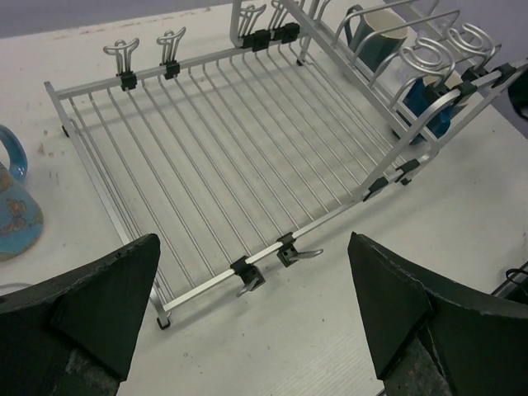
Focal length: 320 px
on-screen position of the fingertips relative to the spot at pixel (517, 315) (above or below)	above
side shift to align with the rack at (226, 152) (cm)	5.3 left
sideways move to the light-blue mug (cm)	24.3 left
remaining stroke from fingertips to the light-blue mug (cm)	12.6
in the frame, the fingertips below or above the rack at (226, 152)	below
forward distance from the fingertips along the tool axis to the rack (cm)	29.1
